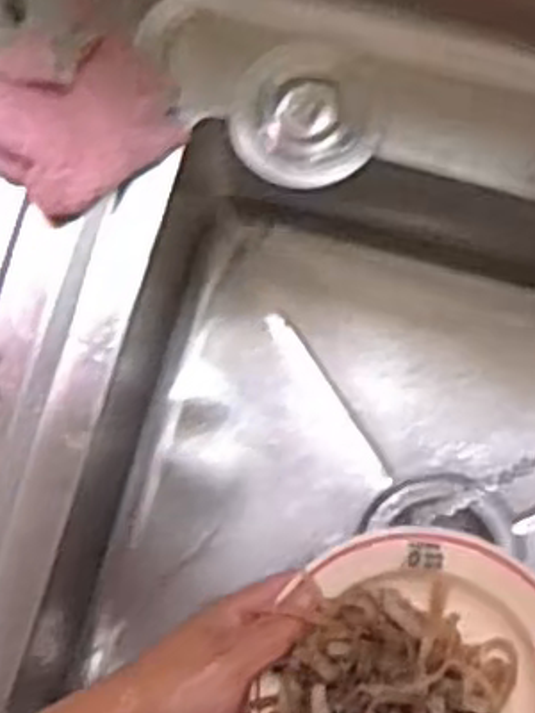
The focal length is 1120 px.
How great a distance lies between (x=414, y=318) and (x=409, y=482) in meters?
0.114

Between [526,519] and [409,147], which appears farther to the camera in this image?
[526,519]

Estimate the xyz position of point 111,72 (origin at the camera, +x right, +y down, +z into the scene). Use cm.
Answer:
(-8.5, -15.4, 60.9)

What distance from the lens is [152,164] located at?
2.028 feet

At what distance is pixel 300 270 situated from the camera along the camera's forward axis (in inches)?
31.05

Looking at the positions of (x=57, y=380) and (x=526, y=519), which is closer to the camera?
(x=57, y=380)

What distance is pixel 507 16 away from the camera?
2.174 feet

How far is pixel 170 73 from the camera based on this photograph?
2.084ft

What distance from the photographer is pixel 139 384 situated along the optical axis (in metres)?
0.754

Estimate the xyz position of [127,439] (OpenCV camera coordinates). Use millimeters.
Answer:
(-95, 56, 752)

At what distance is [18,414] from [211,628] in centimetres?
16.7

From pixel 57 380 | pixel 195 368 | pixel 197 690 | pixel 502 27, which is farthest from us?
pixel 195 368

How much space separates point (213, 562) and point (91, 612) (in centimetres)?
8.9

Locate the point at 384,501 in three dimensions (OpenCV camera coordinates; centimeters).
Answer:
(8.0, 10.1, 78.0)

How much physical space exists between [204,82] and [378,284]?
213 mm

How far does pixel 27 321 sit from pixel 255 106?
16.9 centimetres

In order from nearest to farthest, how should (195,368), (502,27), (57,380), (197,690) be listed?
(197,690) < (57,380) < (502,27) < (195,368)

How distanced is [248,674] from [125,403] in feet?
0.950

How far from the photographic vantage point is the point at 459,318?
0.792m

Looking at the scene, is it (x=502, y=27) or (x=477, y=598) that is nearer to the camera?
(x=477, y=598)

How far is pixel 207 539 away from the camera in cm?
76.7

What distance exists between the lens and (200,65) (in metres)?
0.643

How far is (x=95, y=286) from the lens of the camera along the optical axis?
611 millimetres
